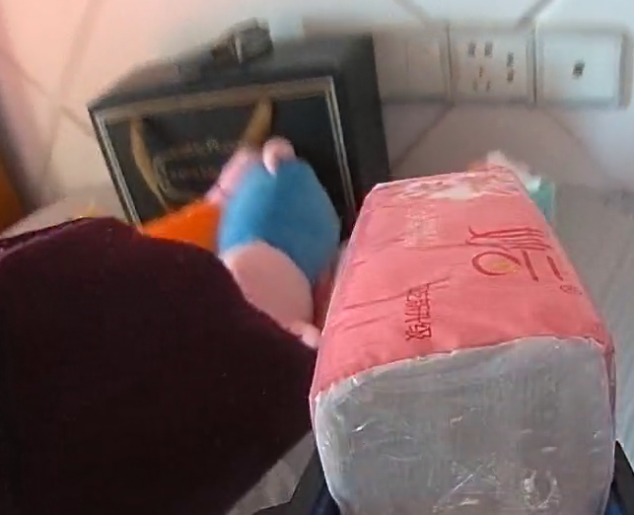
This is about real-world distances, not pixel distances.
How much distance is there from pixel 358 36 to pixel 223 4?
0.17 metres

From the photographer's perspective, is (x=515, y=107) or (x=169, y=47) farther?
(x=169, y=47)

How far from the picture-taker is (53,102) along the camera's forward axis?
2.618ft

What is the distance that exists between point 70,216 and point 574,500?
811mm

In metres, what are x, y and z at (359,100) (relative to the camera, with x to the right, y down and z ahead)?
(0.034, -0.140, 0.530)

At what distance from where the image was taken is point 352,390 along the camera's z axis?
0.293 ft

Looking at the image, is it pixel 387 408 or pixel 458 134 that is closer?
pixel 387 408

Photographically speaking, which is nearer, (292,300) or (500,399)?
(500,399)

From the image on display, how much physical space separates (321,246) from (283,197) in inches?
1.81

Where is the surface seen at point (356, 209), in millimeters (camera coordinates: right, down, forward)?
(36, -44, 558)

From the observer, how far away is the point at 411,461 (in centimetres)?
9.0

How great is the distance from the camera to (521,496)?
0.09 meters

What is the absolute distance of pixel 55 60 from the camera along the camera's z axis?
0.76 m

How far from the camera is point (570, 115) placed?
1.783 feet

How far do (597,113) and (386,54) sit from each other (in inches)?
8.45

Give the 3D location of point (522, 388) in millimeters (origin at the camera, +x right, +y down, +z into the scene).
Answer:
(30, 19, 84)

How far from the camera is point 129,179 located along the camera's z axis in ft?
2.01

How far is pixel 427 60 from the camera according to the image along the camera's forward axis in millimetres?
566

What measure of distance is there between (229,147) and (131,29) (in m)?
0.26

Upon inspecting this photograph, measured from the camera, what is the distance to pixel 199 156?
56.9cm

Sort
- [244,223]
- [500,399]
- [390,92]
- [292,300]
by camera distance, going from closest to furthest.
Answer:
[500,399], [292,300], [244,223], [390,92]

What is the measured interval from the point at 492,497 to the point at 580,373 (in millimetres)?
26

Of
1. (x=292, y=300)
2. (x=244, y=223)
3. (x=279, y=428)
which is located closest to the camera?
(x=279, y=428)
